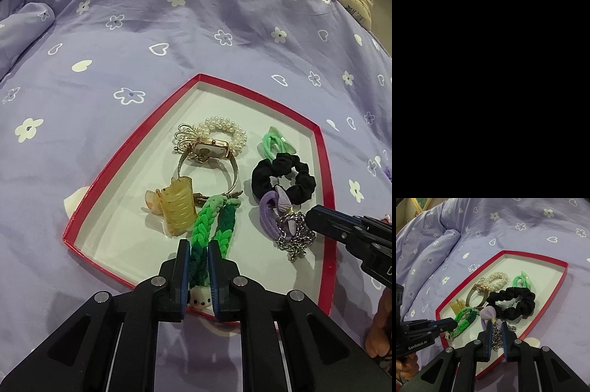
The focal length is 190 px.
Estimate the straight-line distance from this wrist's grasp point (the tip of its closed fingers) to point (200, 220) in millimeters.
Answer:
19

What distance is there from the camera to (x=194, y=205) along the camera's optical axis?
5.58 inches

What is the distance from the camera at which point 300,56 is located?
11.90 inches

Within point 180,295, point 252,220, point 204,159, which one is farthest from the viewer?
point 204,159

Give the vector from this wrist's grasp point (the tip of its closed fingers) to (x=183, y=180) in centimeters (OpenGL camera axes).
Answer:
(-1.0, 4.8, -0.4)

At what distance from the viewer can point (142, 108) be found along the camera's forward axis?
19.9 cm

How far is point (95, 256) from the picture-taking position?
12.2 cm

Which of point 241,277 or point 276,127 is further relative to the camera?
point 276,127

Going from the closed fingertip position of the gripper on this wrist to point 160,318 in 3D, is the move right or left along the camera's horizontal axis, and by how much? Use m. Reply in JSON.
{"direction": "left", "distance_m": 0.017}

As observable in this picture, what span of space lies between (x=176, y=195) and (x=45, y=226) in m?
0.12

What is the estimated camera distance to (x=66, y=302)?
0.308 feet

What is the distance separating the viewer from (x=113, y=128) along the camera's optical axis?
0.18 metres

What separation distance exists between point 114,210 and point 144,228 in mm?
30

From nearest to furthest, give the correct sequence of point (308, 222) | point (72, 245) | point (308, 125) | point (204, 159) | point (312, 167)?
point (72, 245) < point (308, 222) < point (204, 159) < point (312, 167) < point (308, 125)

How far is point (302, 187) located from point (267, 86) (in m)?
0.22

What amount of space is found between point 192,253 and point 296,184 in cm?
12.7

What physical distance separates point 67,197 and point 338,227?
0.22m

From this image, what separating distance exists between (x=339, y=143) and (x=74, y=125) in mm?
422

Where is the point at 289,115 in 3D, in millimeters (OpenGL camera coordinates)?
(147, 128, -248)

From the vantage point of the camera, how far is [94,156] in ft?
0.52

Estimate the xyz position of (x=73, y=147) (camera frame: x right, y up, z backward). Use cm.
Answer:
(-12.5, 5.0, -15.6)

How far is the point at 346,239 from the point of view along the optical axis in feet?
0.34

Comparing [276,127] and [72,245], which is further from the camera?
[276,127]

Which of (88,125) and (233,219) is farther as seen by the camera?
(88,125)

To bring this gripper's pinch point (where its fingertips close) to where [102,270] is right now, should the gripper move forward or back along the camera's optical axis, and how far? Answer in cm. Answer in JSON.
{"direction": "back", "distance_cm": 3.0}

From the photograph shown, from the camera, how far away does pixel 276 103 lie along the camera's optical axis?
0.24 m

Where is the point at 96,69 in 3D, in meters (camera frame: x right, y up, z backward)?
(-0.158, 0.202, -0.214)
